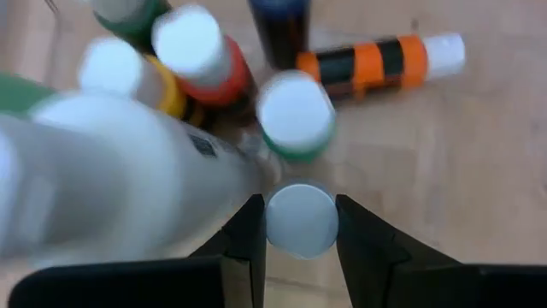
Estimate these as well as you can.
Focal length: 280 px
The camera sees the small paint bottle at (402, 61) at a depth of 16.2 centimeters.
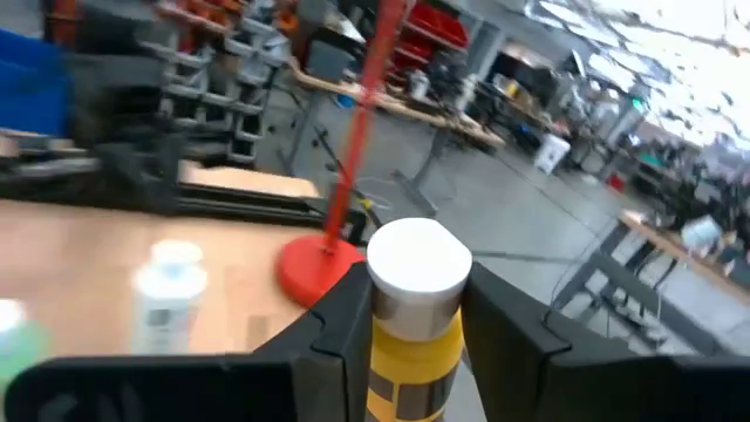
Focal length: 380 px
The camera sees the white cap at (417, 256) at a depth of 9.5 centimeters.
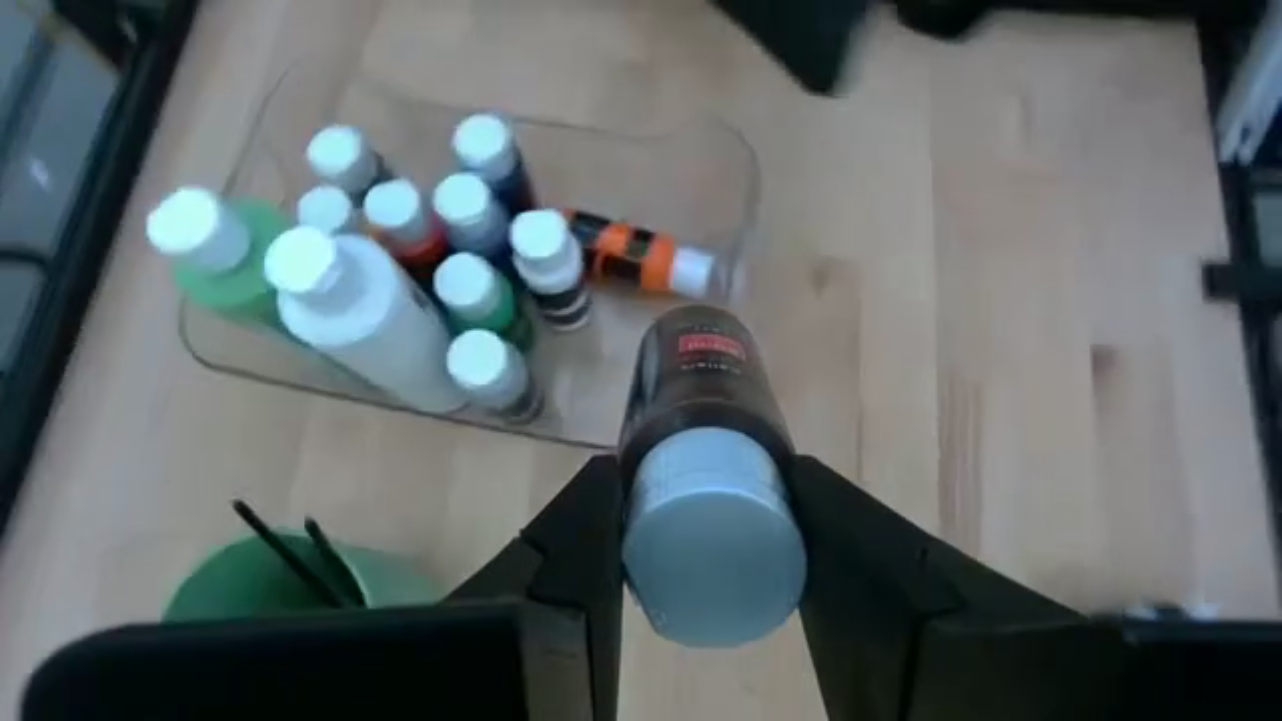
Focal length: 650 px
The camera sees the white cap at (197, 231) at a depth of 23.2 centimeters.
